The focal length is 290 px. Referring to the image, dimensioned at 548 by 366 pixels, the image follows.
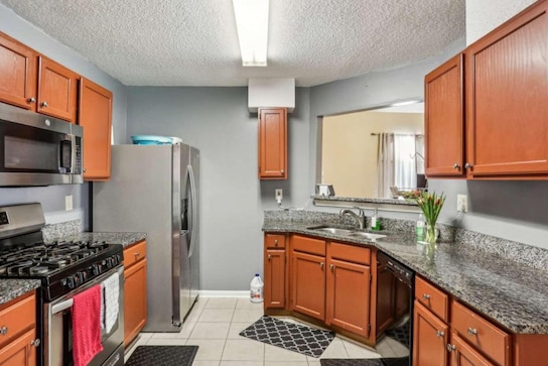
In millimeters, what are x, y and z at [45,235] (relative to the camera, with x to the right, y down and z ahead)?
(-1753, 402, 2247)

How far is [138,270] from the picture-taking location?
246 cm

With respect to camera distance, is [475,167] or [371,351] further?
[371,351]

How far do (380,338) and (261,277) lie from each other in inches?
60.7

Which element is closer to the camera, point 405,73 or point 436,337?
point 436,337

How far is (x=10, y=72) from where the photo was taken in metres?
1.58

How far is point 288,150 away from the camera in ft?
11.4

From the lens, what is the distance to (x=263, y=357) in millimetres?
2287

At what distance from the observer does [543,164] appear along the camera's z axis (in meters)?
1.18

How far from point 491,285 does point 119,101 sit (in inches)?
145

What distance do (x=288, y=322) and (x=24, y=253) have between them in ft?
7.13

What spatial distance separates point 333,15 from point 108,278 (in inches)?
89.0

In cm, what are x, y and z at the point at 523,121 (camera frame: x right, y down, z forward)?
(109, -27, 128)

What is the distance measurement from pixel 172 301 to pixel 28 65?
2078mm

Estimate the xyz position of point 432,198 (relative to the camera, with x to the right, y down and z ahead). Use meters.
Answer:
(1.14, 0.11, 2.11)

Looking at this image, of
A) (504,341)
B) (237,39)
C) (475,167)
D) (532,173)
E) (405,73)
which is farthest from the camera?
(405,73)

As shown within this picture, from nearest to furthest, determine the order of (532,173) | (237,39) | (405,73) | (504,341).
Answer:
(504,341), (532,173), (237,39), (405,73)

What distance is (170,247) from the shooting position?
264 centimetres

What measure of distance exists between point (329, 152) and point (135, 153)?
2957 mm

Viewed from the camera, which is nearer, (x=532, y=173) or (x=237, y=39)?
(x=532, y=173)

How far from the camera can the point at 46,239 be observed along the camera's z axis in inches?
88.8

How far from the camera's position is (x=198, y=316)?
2.98m

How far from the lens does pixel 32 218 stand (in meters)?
2.03
